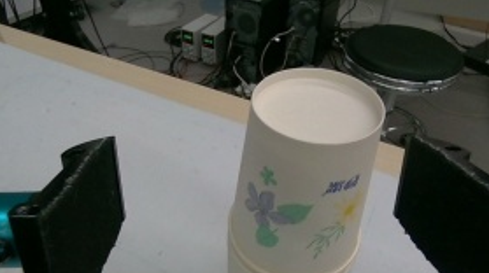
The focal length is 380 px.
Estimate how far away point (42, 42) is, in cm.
63.8
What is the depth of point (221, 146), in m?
0.419
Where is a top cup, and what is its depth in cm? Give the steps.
Pixel: (316, 119)
Opposite edges: (241, 162), (367, 188)
Span in pixels = sqrt((367 - 241)**2 + (188 - 162)**2) = 129 px
Actual span ~ 5.4 cm
Distance from the camera = focal length * actual span / span in pixels = 380 * 5.4 / 129 = 15.9 cm
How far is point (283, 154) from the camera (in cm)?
14.4
